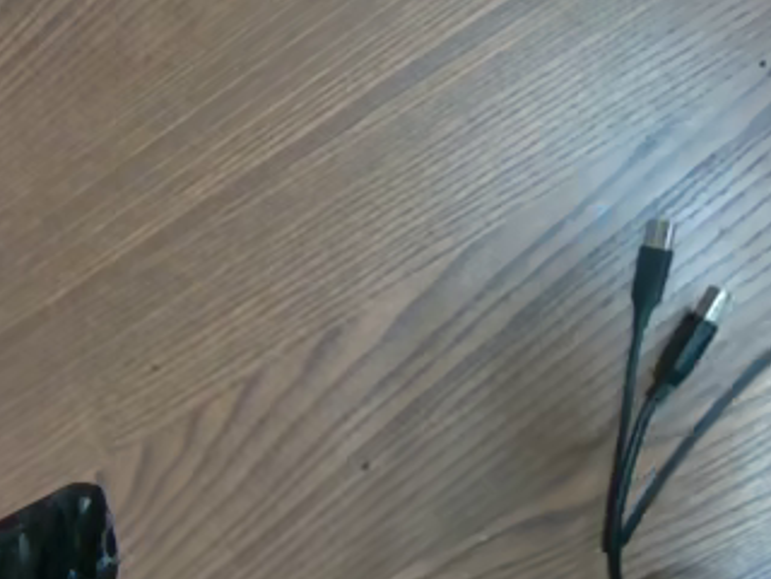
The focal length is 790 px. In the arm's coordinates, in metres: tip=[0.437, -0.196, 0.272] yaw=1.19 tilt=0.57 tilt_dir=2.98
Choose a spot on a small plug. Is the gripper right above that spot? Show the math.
Small plug: pixel (690, 338)
Spot straight below the gripper: (581, 382)
Gap right in the picture: about 0.050 m
Gap up in the picture: about 0.021 m
Picture right, in the arm's axes = (cos(yaw), sin(yaw)) = (cos(1.19), sin(1.19)) = (0.372, 0.928)
Picture up, in the arm's axes = (-sin(yaw), cos(yaw)) = (-0.928, 0.372)
Move = gap right * picture right + gap up * picture up = 0.050 * (0.372, 0.928) + 0.021 * (-0.928, 0.372) = (-0.001, 0.054) m
New position = tip + move = (0.437, -0.196) + (-0.001, 0.054) = (0.436, -0.142) m
Length of the move = sqrt((-0.001)^2 + 0.054^2) = 0.054 m
Lined up (within 0.02 m)? 0.054 >= 0.02, so no
